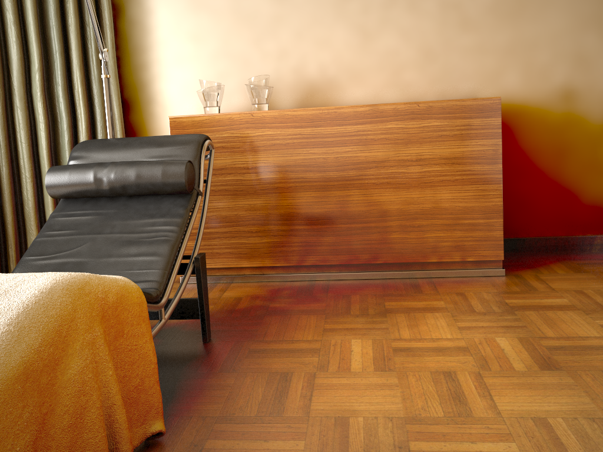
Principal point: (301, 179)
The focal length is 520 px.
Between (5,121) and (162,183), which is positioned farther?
(5,121)

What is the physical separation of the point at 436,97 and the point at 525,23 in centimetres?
62

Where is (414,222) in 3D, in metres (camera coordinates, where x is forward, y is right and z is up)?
(2.63, 0.57, -0.22)

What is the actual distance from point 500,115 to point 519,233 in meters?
0.84

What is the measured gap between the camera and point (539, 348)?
5.87 feet

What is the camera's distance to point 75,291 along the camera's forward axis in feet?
3.63

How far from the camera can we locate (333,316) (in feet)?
7.19

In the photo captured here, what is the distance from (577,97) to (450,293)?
1403mm

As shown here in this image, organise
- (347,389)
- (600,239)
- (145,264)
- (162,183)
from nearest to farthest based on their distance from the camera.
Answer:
(347,389) < (145,264) < (162,183) < (600,239)

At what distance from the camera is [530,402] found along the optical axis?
1.45 meters

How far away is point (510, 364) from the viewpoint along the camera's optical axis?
1684 millimetres

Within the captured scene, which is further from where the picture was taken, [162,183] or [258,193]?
[258,193]

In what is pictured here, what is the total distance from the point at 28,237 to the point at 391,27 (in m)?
2.30

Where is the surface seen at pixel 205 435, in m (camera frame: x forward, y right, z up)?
(1.38, -0.26, -0.68)

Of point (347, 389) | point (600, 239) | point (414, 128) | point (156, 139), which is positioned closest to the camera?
point (347, 389)

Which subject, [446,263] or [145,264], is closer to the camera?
[145,264]

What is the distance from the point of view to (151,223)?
1908 millimetres

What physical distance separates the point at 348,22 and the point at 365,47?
0.18 meters

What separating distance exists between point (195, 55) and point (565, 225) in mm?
2369

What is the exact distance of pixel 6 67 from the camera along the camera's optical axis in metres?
2.69

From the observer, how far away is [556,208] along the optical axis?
298 cm

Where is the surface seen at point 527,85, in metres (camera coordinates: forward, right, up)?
(2.93, 1.27, 0.53)

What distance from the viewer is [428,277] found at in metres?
2.66
